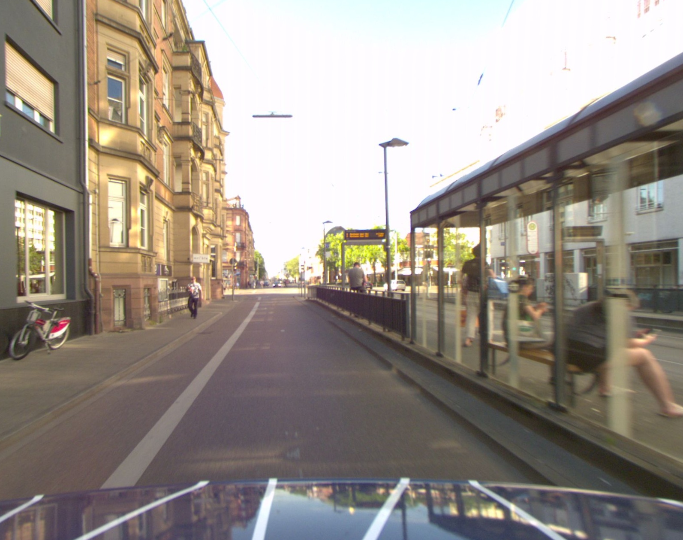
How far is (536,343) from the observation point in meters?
4.60

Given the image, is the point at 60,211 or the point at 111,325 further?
the point at 111,325

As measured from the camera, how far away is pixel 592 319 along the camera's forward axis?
13.3 ft

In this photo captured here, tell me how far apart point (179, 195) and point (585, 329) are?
2021 centimetres

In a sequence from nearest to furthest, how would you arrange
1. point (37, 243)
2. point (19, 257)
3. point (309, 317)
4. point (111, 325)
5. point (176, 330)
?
point (19, 257) → point (37, 243) → point (111, 325) → point (176, 330) → point (309, 317)

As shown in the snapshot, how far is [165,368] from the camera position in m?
7.37

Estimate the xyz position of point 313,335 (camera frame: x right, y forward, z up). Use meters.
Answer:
(-0.92, 11.12, -1.89)

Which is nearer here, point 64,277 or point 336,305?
point 64,277

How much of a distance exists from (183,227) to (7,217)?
13855mm

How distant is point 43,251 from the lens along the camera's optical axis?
27.0 feet

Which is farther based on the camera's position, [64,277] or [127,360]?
[64,277]

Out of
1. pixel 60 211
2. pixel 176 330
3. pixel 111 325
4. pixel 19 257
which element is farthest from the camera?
pixel 176 330

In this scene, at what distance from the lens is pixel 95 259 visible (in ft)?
33.7

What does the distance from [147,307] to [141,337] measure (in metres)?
2.35

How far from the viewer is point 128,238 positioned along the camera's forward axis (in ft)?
37.1

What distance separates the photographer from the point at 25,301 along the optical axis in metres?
8.98

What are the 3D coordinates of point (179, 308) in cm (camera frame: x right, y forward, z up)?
(-779, 1742, -183)

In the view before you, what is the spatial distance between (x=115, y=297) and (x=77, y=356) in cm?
498

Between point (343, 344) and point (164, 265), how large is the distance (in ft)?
40.3

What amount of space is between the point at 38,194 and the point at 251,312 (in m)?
13.5

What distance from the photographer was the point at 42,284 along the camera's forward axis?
9.28 m

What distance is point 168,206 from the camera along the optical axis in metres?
18.4

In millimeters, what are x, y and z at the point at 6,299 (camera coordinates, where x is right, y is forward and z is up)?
(-6545, 6545, -561)
